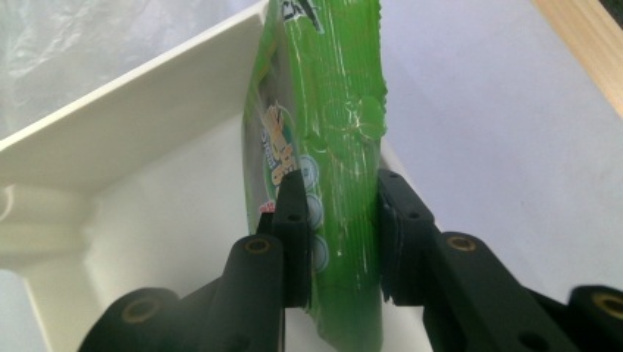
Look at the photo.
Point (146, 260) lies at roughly 20.8 cm from the camera.
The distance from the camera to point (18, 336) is 20.6 cm.
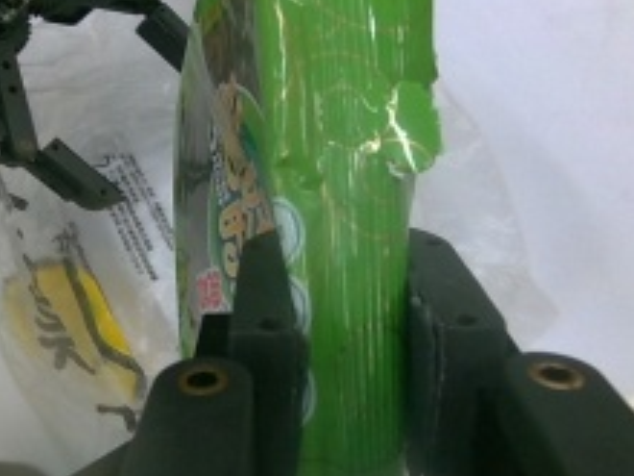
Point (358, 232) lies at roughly 8.5 cm from the camera.
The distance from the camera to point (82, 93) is 38.7 cm.
